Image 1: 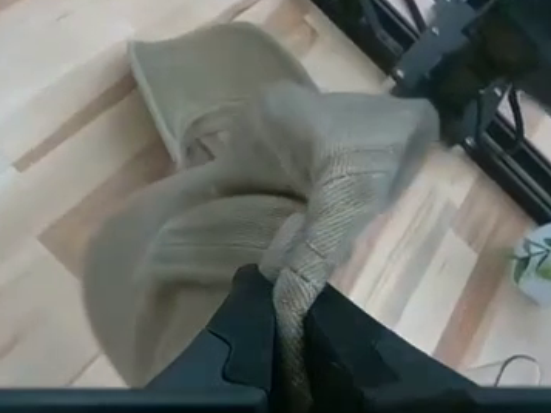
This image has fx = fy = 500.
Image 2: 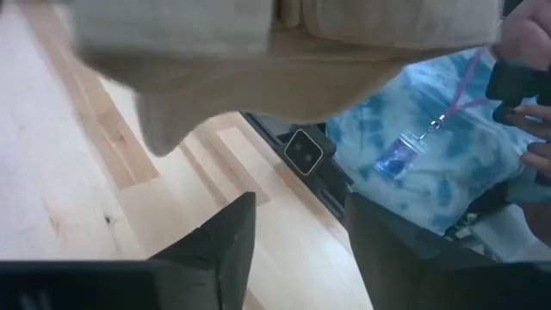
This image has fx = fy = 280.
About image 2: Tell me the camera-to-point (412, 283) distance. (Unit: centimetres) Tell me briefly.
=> Somewhere near 6.4cm.
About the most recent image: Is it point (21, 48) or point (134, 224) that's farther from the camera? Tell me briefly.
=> Point (21, 48) is deeper.
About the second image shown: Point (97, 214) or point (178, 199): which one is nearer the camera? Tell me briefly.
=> Point (97, 214) is the nearer one.
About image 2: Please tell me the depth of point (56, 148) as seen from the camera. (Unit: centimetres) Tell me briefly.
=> About 25.1cm from the camera.
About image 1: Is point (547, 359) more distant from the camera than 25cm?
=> Yes.
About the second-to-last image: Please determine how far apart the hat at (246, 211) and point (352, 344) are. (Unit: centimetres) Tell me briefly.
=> Roughly 6.1cm in a straight line.
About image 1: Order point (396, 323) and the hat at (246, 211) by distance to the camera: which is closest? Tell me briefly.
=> the hat at (246, 211)
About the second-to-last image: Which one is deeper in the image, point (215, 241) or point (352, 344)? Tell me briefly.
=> Point (215, 241) is more distant.
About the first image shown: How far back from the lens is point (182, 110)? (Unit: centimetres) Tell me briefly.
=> Estimated at 41.7cm.
